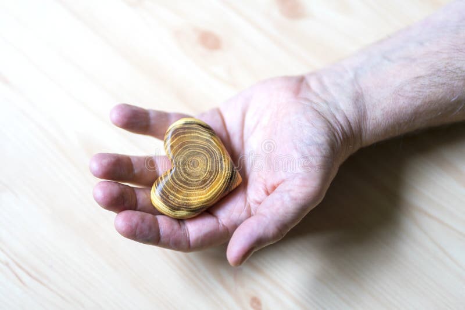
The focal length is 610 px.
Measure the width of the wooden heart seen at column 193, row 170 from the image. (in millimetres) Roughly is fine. 59 mm
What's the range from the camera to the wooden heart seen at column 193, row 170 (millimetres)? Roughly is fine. Looks like 376 mm.
